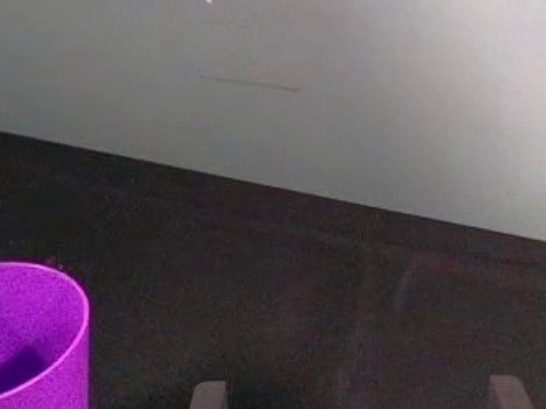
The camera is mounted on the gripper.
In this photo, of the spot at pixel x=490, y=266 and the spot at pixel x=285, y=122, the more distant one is the spot at pixel x=285, y=122.
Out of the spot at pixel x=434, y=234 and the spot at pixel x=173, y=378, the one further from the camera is the spot at pixel x=434, y=234.
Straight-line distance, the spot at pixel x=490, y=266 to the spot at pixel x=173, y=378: 0.18 metres.
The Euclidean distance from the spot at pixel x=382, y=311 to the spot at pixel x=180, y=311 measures 0.10 metres.
